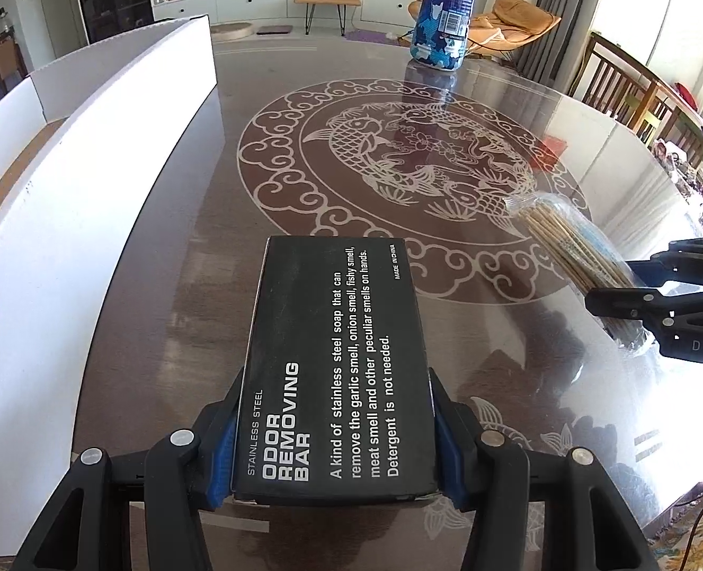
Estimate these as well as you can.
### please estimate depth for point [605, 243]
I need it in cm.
Depth: 17.5 cm.

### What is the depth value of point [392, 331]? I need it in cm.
Somewhere near 10.0 cm.

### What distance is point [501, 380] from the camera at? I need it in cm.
It's roughly 17.5 cm from the lens.

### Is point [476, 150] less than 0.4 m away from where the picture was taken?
Yep.

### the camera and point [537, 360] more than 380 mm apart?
Nope.

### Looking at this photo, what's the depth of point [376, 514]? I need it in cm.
Depth: 13.1 cm.

